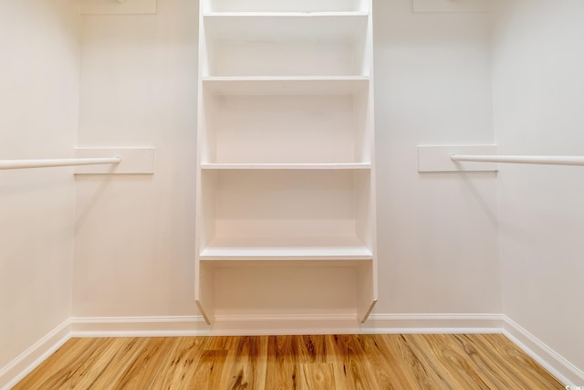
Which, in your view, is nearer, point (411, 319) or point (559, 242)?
point (559, 242)

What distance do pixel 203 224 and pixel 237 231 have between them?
0.27 meters

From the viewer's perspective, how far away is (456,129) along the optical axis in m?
1.46

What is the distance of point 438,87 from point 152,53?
1.62 metres

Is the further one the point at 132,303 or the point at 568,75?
the point at 132,303

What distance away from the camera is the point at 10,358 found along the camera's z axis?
107cm

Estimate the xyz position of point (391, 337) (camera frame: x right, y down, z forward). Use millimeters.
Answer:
(527, 757, 1383)

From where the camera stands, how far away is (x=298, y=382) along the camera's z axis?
1.07m

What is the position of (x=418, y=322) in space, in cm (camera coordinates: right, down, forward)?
(69, 70, 142)

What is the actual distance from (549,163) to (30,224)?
2.01 m

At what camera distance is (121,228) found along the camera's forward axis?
1.42 m

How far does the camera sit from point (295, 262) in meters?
1.44

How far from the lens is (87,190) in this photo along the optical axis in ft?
4.64

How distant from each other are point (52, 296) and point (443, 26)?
2520mm

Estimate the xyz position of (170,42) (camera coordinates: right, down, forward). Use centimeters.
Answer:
(-69, -86, 146)

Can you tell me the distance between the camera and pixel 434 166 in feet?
4.73

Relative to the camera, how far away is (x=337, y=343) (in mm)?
1325

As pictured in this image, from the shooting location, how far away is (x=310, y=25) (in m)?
1.30

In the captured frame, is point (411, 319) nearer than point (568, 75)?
No

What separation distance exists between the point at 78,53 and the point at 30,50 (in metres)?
0.31

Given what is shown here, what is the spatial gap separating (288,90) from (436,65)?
860 mm
